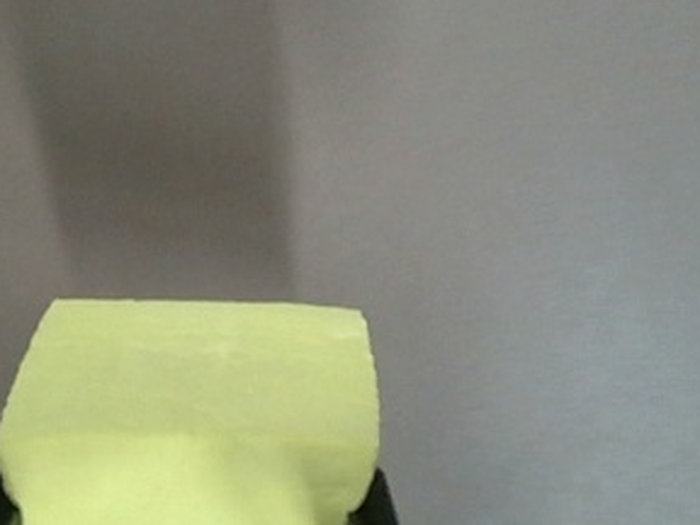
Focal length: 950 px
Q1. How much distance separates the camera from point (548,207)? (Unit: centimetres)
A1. Its depth is about 27.0 cm.

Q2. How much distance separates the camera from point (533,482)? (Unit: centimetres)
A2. Its depth is about 29.4 cm.

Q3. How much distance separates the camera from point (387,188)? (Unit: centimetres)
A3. Its depth is about 27.0 cm.

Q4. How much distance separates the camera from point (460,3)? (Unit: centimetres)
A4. Its depth is about 25.4 cm.

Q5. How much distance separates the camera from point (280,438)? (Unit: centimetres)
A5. Its depth is about 14.4 cm.

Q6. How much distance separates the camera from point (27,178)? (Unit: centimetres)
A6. Its depth is about 27.5 cm.

